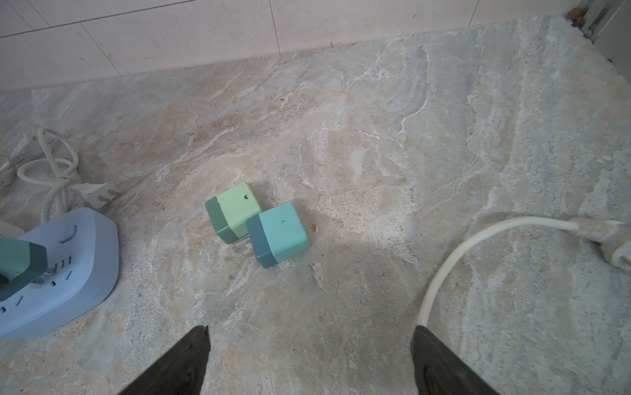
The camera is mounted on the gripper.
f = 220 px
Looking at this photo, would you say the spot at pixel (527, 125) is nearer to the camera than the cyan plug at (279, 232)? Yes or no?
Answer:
No
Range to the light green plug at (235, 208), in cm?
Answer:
20.6
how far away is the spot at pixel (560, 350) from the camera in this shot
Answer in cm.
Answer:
14.7
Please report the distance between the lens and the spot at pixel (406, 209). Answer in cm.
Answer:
20.9
